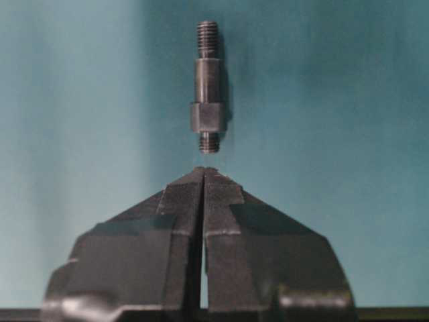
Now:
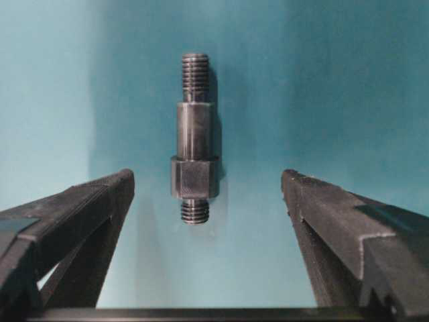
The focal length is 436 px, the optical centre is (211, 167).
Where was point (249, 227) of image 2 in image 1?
[251, 158]
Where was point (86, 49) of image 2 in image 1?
[125, 20]
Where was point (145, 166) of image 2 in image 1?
[170, 110]
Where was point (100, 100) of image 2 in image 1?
[135, 59]
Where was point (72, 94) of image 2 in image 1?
[115, 55]
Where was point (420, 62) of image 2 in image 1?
[381, 24]
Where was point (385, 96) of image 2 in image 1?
[355, 52]
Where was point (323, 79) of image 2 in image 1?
[306, 39]
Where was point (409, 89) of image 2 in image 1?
[373, 46]
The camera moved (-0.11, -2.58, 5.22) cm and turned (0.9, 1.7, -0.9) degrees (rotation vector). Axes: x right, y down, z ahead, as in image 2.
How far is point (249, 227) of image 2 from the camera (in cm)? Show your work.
Same point in image 1: (251, 158)
Lens distortion: small
With the camera's turn undone = (251, 158) rotated by (-0.9, -1.7, 0.9) degrees = (238, 165)
Parallax in y = 165 - 227 = -62 px
Pixels from centre = 165 - 167 = -2 px
Depth = (focal length × move down - pixels from centre × move ahead) / parallax = (436 × (-2.58) - (-2) × 5.22) / (-62) = (-1124.88 - (-10.44)) / (-62) = -1114.44 / (-62) = 18.0 cm
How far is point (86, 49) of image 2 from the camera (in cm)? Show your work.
Same point in image 1: (125, 20)
Lens distortion: small
With the camera's turn undone = (125, 20) rotated by (-0.9, -1.7, 0.9) degrees = (114, 25)
Parallax in x = 114 - 86 = 28 px
Pixels from centre = 114 - 211 = -97 px
Depth = (focal length × move right - pixels from centre × move ahead) / parallax = (436 × (-0.11) - (-97) × 5.22) / 28 = (-47.96 - (-506.34)) / 28 = 458.38 / 28 = 16.4 cm
